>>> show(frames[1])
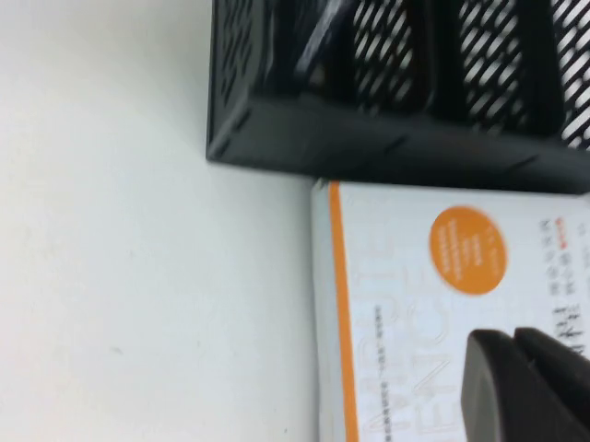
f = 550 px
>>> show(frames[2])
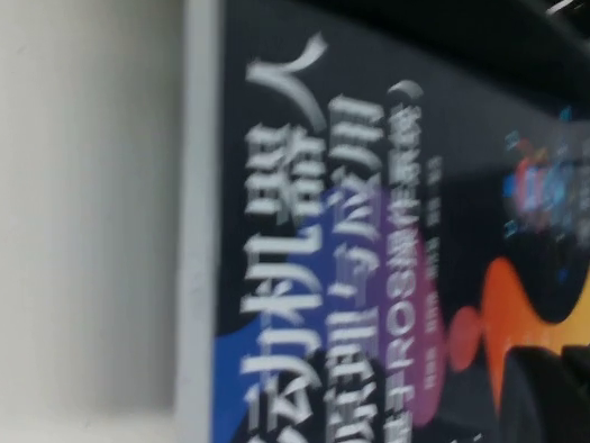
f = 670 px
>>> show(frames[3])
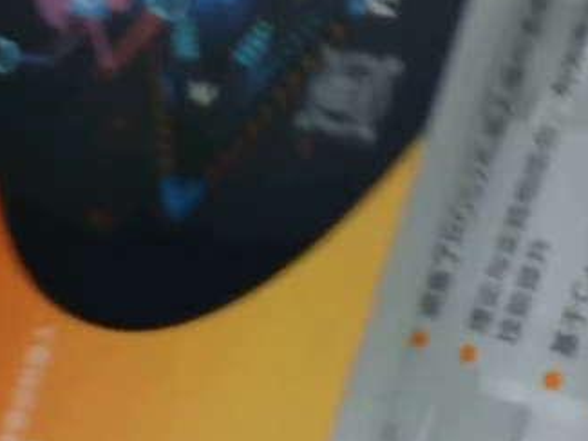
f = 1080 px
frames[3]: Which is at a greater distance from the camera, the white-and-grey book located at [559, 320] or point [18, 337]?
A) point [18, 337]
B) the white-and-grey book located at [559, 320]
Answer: A
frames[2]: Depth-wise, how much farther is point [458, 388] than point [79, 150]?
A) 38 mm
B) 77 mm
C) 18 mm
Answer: A
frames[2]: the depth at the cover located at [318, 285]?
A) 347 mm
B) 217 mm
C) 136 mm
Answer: B
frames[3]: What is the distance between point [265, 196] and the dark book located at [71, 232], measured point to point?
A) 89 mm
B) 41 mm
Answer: B
